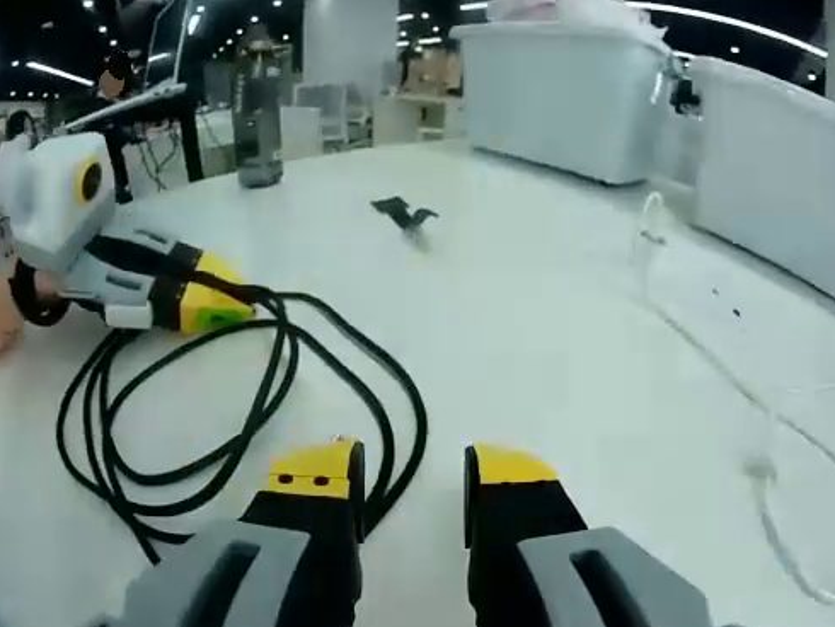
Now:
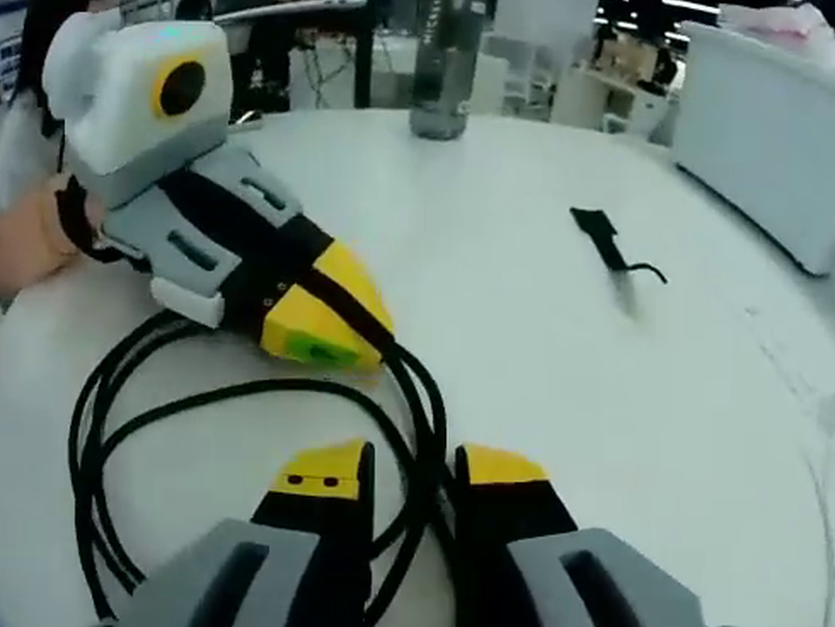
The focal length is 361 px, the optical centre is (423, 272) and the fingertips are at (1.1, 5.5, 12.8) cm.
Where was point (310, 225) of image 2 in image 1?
[186, 247]
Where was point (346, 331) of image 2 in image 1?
[227, 299]
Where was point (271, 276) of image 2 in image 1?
[174, 282]
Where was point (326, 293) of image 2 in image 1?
[209, 282]
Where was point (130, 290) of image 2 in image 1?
[65, 344]
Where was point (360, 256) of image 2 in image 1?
[220, 255]
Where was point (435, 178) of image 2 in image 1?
[267, 214]
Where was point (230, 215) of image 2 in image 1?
[137, 254]
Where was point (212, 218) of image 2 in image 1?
[127, 260]
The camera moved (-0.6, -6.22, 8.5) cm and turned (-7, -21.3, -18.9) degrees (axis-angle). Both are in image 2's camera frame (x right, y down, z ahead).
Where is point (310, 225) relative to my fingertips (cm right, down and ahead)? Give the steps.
In image 1: (186, 247)
Lens distortion: too large to triangulate
Depth ≈ 15.8 cm
Right of the camera ≈ -5.1 cm
Down from the camera ≈ -2.1 cm
From the fingertips = (right, down, depth) - fingertips = (-5.1, -2.1, 15.8) - (1.1, 5.5, 12.8) = (-6.2, -7.6, 3.0) cm
Would the fingertips close on that exact spot? no
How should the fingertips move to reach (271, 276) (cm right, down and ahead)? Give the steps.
In image 1: (174, 282)
Lens distortion: too large to triangulate
Depth ≈ 13.4 cm
Right of the camera ≈ -6.0 cm
Down from the camera ≈ 0.2 cm
From the fingertips = (right, down, depth) - fingertips = (-6.0, 0.2, 13.4) - (1.1, 5.5, 12.8) = (-7.1, -5.3, 0.6) cm
Would the fingertips close on that exact spot? no
